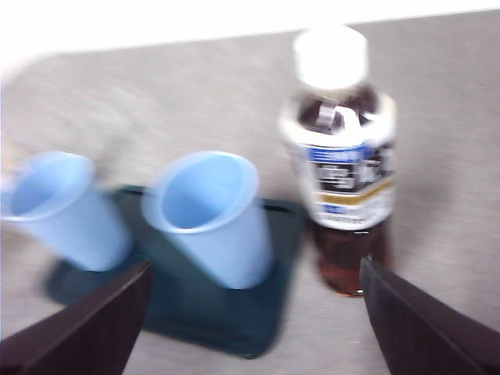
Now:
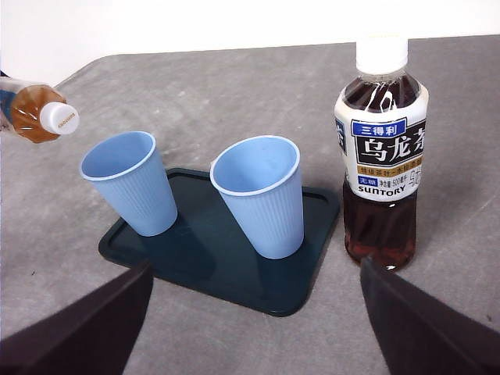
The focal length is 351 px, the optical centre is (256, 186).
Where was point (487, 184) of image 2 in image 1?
[461, 185]
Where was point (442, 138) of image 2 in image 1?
[410, 135]
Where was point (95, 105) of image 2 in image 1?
[36, 116]
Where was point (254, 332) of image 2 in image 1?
out of view
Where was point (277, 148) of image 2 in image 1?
[230, 168]
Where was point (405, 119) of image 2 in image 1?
[371, 141]
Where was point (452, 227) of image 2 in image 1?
[428, 237]
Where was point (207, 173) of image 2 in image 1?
hidden
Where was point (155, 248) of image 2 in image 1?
hidden
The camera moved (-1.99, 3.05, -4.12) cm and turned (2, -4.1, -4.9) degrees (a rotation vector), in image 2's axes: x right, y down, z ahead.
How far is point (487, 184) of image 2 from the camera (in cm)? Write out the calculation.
Same point in image 1: (461, 185)
Lens distortion: small
With the camera's turn undone = (461, 185) rotated by (-2, 4.1, 4.9) degrees = (495, 217)
Shift in y = 217 - 184 = 33 px
Pixels from centre = 217 - 186 = 31 px
Depth = (focal length * move down - pixels from centre * move ahead) / shift = (351 * 3.05 - 31 * (-4.12)) / 33 = (1070.55 - (-127.72)) / 33 = 1198.27 / 33 = 36.3 cm
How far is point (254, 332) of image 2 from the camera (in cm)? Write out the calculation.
Same point in image 1: out of view, so can't triangulate
Estimated depth ≈ 31.7 cm
